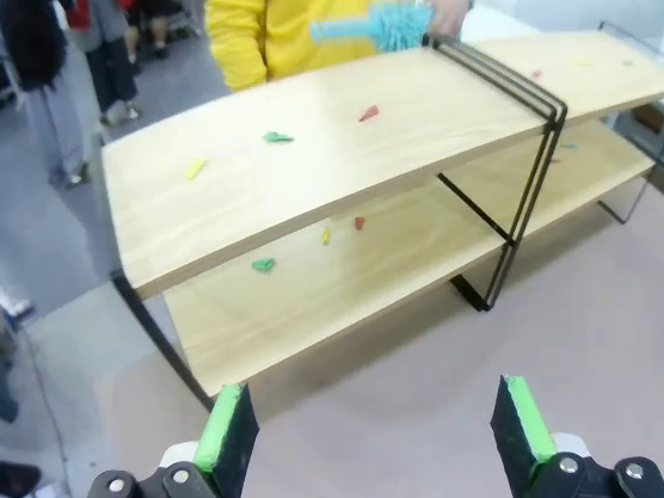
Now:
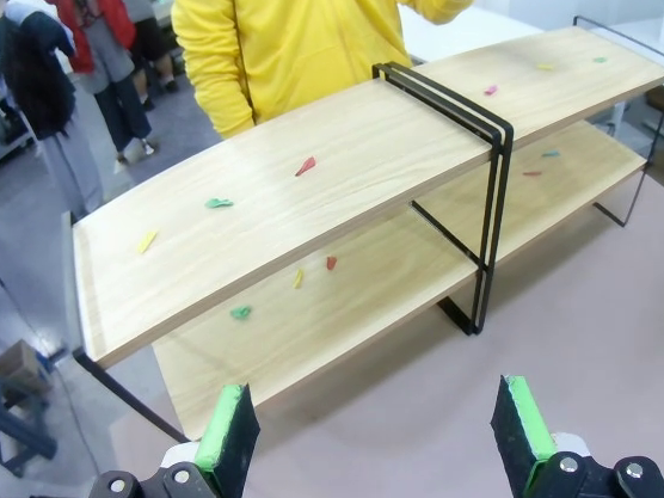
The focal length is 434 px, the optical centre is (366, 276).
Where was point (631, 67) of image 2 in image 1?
[655, 74]
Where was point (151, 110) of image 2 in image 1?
[138, 74]
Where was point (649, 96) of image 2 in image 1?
[638, 111]
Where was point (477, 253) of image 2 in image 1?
[505, 227]
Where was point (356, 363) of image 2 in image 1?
[367, 331]
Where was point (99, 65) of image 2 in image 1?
[95, 22]
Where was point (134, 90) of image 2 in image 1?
[125, 51]
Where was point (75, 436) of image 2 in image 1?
[39, 400]
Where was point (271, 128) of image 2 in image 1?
[326, 75]
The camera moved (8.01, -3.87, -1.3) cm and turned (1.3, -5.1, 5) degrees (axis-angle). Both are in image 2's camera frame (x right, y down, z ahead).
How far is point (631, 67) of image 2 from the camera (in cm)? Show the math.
In image 1: (655, 74)
Lens distortion: too large to triangulate
Depth ≈ 49.1 cm
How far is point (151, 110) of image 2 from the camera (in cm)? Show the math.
In image 1: (138, 74)
Lens distortion: too large to triangulate
Depth ≈ 319.7 cm
